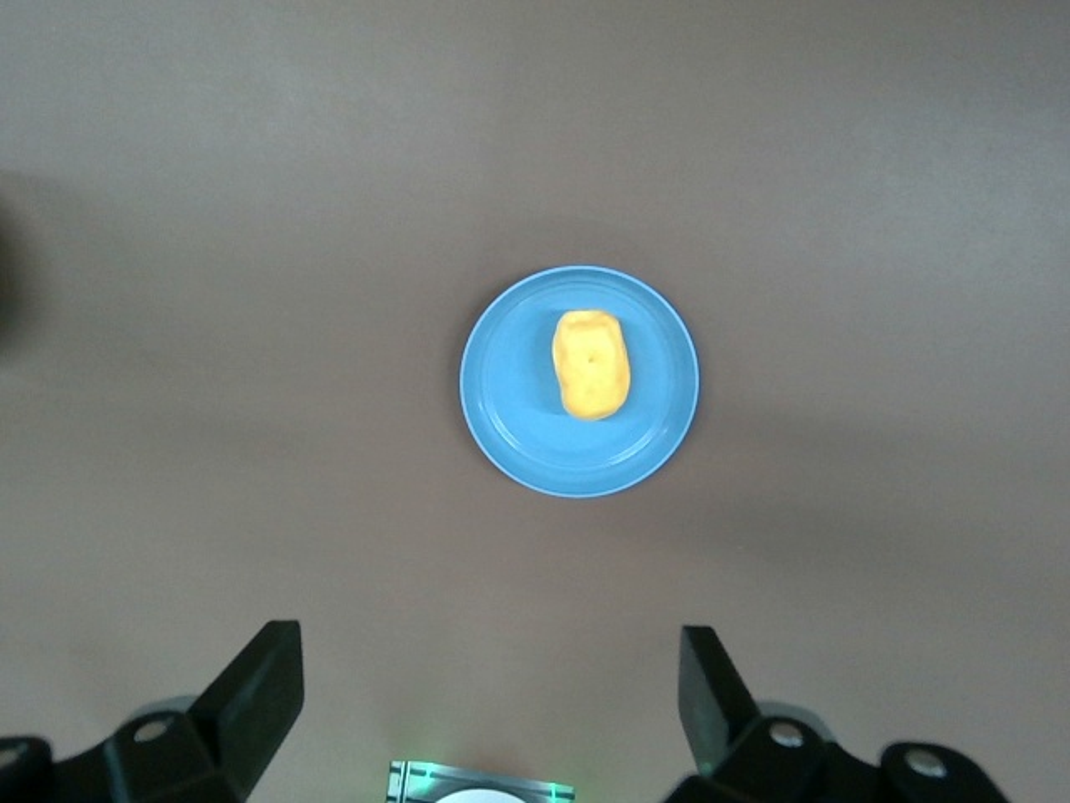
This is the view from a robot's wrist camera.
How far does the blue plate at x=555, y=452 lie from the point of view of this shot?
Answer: About 57.0 centimetres from the camera.
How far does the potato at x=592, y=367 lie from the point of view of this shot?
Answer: About 50.1 centimetres from the camera.
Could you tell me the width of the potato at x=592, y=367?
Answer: 5.8 centimetres wide.
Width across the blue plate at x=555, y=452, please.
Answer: My estimate is 19.8 centimetres.
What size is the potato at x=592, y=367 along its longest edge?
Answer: About 8.6 centimetres, I think.
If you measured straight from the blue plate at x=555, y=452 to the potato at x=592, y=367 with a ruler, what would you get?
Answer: 10.2 centimetres or so.
